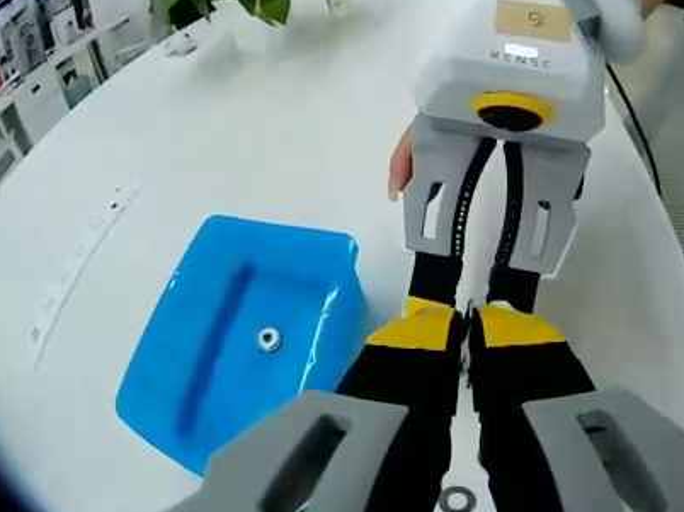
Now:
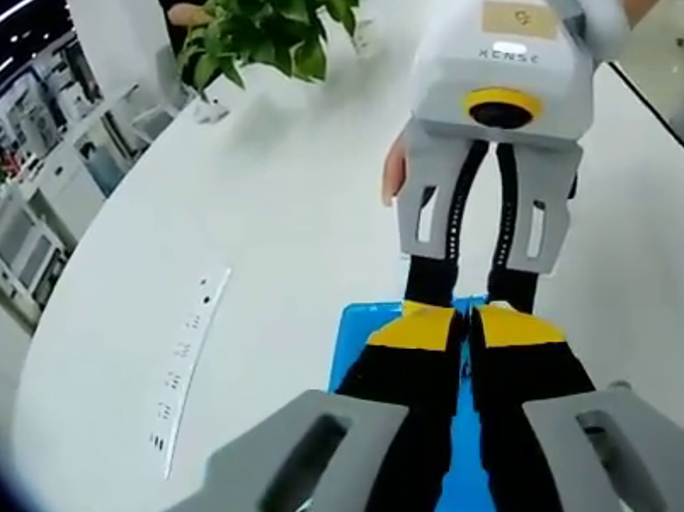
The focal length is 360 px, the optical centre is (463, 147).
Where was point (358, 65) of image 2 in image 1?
[328, 21]
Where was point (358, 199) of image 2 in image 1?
[276, 135]
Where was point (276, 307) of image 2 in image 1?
[167, 220]
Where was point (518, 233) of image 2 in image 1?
moved
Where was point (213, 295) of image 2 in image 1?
[122, 202]
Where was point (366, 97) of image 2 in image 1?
[323, 50]
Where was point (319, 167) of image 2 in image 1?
[254, 103]
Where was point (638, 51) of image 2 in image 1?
[627, 77]
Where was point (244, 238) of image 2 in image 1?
[165, 156]
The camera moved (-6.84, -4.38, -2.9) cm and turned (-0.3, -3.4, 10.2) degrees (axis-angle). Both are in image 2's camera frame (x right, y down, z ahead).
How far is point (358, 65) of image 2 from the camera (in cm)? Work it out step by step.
In image 1: (328, 21)
Lens distortion: too large to triangulate
Depth by eye ≈ 80.2 cm
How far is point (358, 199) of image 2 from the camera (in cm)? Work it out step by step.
In image 1: (276, 135)
Lens distortion: too large to triangulate
Depth by eye ≈ 42.6 cm
